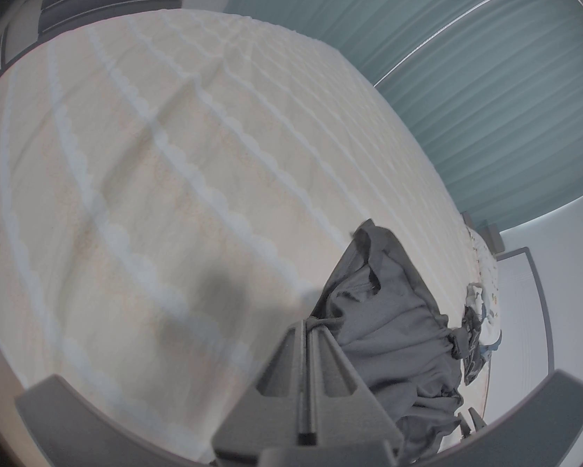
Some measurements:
(1) Camera distance of the point at <365, 359> in centimetres? Just the number.
Solution: 15.9
(2) Measure how far the point at <165, 138> and the point at <310, 161> are from each other. I need it in centimetres. Just the number.
Solution: 16.6
(3) The point at <219, 112> vs the point at <329, 131>: is the first one farther from the camera? Answer yes or no.
Solution: no
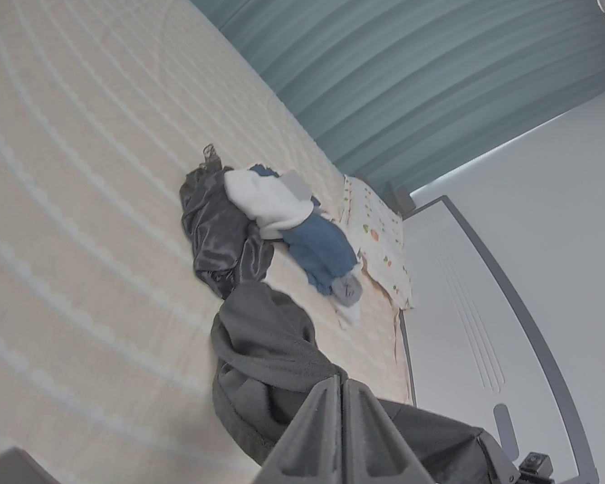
(4) Camera distance of the point at <384, 332> in centimetres? Just the number.
Solution: 71.4
(5) Measure how far the point at <385, 121> and the point at <357, 356> are from each other. I need it in centimetres. Just the number.
Solution: 143.5
(6) The point at <149, 294> vs the point at <220, 215>: is the first one farther from the camera? Answer yes or no.
Solution: no
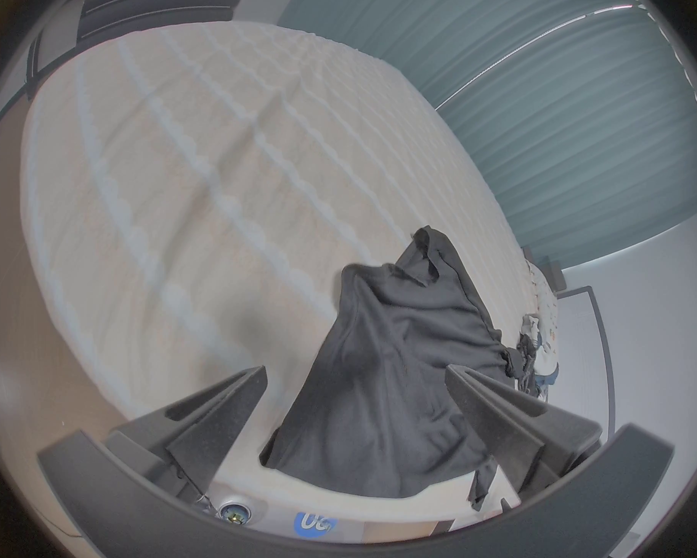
(7) Camera distance of the point at <374, 433> in centimetres? Just the number.
Solution: 14.5
(8) Measure how far the point at <412, 153> and the point at <369, 271> are from each other. I need it in centimetres. Just the number.
Solution: 35.3
(9) The point at <234, 116> vs the point at <318, 124>: is the first one farther from the camera? Answer yes or no.
Solution: no
